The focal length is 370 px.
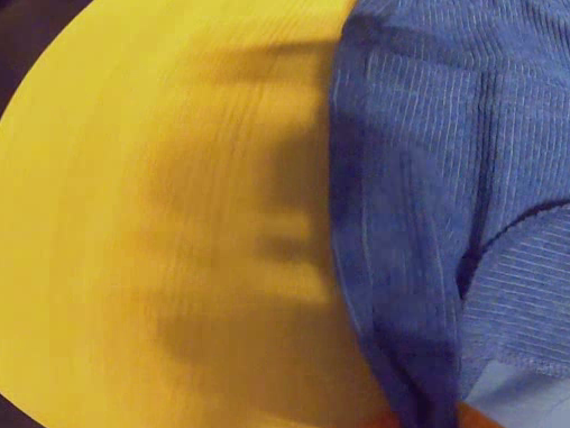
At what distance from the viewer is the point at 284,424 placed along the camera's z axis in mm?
136

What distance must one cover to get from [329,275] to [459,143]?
0.256ft

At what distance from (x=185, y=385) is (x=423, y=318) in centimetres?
12.5

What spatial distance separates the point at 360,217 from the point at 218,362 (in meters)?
0.098

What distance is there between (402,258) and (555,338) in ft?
0.233

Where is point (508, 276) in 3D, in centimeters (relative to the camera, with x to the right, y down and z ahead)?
(7.8, 2.4, 10.7)

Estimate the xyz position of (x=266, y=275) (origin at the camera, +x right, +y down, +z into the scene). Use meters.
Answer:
(-0.008, 0.029, 0.151)

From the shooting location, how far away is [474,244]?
115 millimetres

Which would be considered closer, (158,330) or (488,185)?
(488,185)

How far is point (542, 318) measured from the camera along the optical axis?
0.330 feet

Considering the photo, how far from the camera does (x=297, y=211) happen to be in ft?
0.498

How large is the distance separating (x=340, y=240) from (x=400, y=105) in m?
0.065

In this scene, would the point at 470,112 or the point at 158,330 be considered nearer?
the point at 470,112

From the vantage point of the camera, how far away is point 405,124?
13.0 cm

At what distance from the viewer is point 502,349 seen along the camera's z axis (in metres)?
0.105

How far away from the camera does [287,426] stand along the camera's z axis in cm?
13.5

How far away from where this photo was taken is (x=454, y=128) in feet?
0.407

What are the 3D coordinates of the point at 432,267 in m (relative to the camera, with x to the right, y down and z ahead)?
(0.049, 0.020, 0.111)

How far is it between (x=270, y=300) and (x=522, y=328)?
103 mm

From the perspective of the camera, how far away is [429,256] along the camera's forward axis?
4.42 inches
